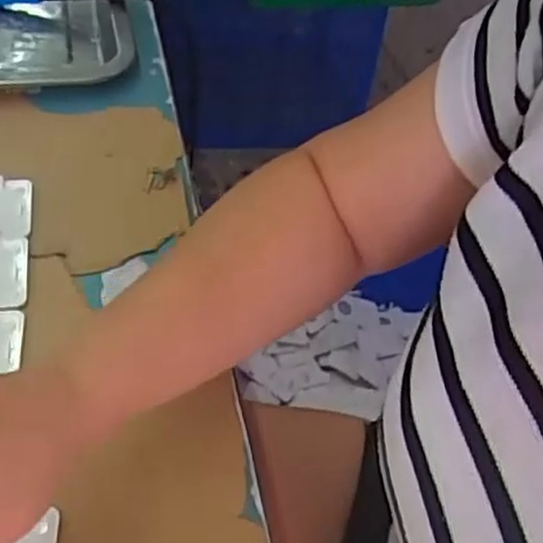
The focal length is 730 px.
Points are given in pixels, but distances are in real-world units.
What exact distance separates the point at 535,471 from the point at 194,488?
163 millimetres

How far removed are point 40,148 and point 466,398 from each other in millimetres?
346

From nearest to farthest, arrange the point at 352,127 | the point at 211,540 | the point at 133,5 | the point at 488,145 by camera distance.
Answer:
the point at 488,145 → the point at 211,540 → the point at 352,127 → the point at 133,5

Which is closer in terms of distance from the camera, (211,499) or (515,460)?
(515,460)

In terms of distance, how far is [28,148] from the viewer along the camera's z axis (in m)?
0.493

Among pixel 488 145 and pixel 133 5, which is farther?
pixel 133 5

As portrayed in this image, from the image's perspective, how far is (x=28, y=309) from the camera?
0.408 metres

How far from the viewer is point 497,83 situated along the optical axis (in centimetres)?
29.1

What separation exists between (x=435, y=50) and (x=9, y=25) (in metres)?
1.867

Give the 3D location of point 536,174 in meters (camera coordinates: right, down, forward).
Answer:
(0.091, -0.034, 0.257)

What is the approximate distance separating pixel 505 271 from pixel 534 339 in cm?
2.6

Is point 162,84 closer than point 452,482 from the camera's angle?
No

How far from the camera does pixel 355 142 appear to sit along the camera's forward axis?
39.0 centimetres

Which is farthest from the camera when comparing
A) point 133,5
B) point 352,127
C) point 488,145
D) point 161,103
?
point 133,5

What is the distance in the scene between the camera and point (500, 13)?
0.990 feet

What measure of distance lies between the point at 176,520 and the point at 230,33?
144.5 centimetres

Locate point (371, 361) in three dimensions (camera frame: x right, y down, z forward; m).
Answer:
(0.151, 0.135, 1.141)

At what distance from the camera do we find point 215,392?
37.4cm

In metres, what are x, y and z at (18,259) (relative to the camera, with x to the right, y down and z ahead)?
(-0.152, -0.007, 0.428)

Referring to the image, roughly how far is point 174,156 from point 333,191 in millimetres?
169

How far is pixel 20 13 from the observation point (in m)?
0.625

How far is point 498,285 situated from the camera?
26.4cm

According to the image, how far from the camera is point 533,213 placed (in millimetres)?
257
